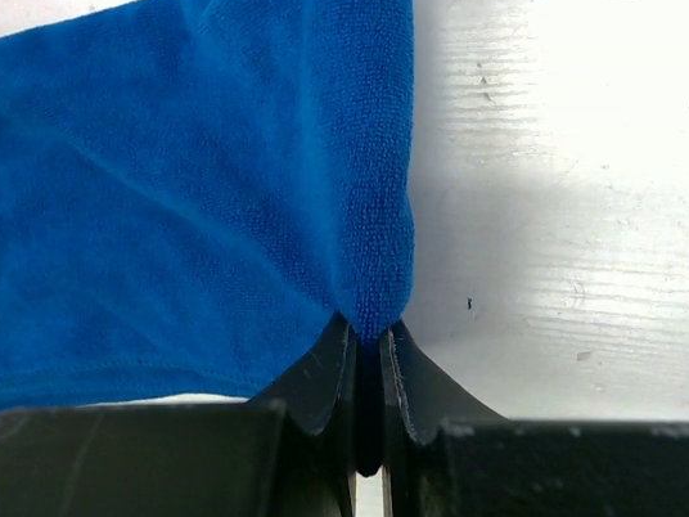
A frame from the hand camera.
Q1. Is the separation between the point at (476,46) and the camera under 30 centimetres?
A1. yes

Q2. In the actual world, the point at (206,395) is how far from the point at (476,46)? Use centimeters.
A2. Taking depth into account, the point at (206,395) and the point at (476,46) are 17.0 centimetres apart.

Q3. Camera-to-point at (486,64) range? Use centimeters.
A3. The point at (486,64) is at a depth of 16.6 centimetres.

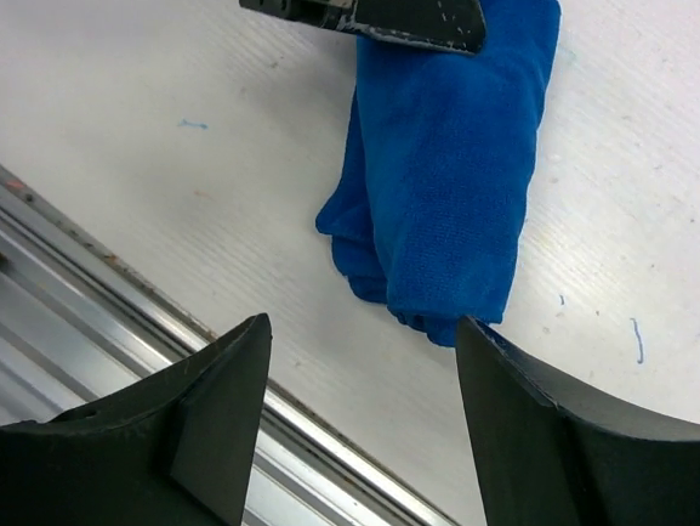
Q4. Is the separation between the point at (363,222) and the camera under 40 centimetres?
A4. yes

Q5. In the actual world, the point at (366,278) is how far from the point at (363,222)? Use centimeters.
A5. Taking depth into account, the point at (366,278) and the point at (363,222) are 3.0 centimetres apart.

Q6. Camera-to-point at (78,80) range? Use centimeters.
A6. The point at (78,80) is at a depth of 26.1 centimetres.

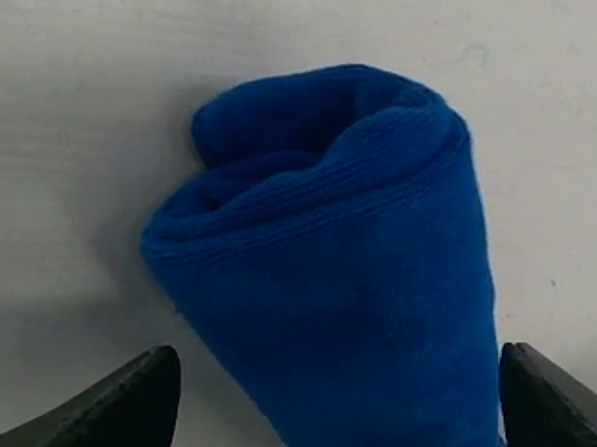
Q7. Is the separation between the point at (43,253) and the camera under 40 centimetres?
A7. yes

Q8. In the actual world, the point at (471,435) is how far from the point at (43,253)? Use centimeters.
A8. Taking depth into account, the point at (471,435) and the point at (43,253) are 12.9 centimetres apart.

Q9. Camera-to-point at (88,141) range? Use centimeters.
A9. The point at (88,141) is at a depth of 20.2 centimetres.

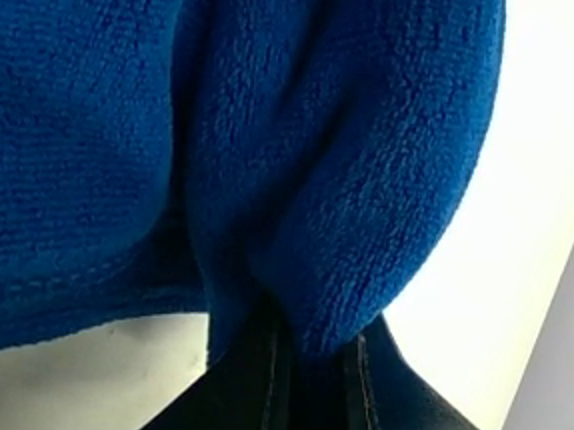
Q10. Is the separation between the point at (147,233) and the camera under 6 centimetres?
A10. no

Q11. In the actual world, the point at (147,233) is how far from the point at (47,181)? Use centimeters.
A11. Taking depth into account, the point at (147,233) and the point at (47,181) are 2.8 centimetres apart.

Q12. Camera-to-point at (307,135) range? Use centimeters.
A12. The point at (307,135) is at a depth of 13.2 centimetres.

